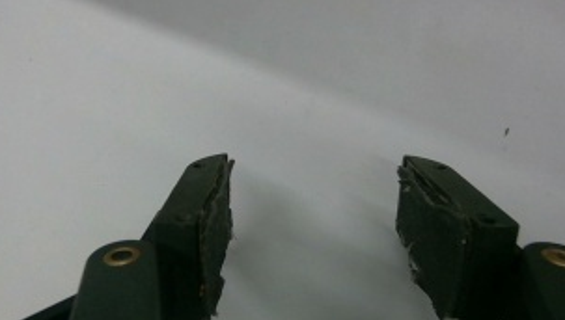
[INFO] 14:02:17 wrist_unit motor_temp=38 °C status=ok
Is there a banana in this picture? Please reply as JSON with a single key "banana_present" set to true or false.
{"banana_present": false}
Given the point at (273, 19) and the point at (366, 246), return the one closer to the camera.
Looks like the point at (366, 246).
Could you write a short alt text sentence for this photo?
Two dark gripper fingers with worn inner pads sit open over a plain pale surface.
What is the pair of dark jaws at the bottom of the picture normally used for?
Gripping and picking up objects
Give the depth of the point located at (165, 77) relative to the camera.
5.6 inches from the camera.
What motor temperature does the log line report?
38 °C
